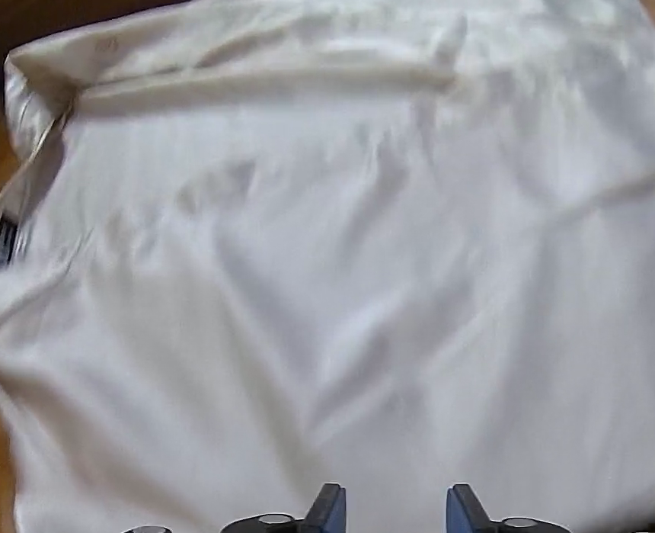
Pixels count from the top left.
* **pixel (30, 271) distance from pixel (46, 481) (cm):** 15
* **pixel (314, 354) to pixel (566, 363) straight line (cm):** 11
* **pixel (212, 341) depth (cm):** 27
